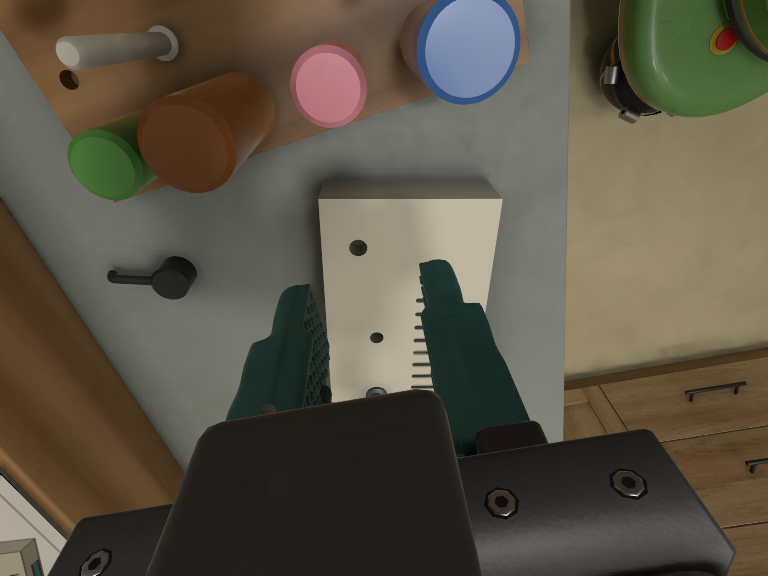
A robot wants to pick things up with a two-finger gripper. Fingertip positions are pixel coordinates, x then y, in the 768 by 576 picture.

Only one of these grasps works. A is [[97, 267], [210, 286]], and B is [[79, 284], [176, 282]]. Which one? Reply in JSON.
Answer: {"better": "A", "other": "finger_hits_object"}

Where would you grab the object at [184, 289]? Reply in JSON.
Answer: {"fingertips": [[155, 231], [174, 310]]}

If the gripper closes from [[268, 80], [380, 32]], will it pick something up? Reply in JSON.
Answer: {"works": false, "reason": "blocked"}

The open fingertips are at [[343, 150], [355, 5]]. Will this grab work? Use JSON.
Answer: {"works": true}

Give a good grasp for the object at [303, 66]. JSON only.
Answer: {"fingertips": [[272, 17], [398, 119]]}

